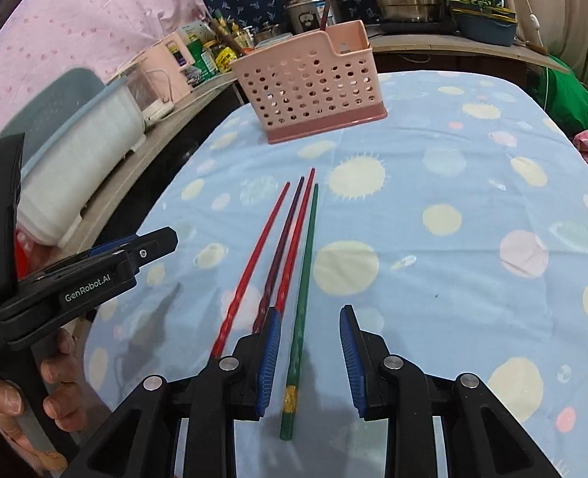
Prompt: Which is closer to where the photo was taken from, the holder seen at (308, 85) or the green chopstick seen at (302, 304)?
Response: The green chopstick is closer.

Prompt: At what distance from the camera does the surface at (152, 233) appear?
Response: Somewhere near 157 millimeters.

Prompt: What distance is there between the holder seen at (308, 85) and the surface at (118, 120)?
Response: Roughly 424 millimeters in a straight line.

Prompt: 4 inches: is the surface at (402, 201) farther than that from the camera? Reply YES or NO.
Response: YES

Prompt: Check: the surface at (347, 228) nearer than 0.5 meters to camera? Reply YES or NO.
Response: YES

